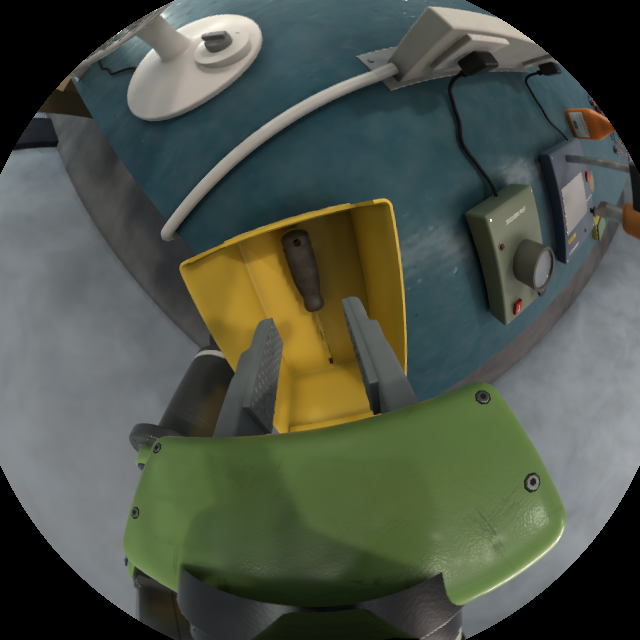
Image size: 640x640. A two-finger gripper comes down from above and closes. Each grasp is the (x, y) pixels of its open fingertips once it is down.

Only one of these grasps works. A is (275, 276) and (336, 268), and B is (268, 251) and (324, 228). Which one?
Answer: A

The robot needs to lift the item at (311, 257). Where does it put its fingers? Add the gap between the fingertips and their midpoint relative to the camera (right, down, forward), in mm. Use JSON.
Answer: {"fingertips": [[284, 274], [326, 262]], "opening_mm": 52, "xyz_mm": [-18, -62, 248]}

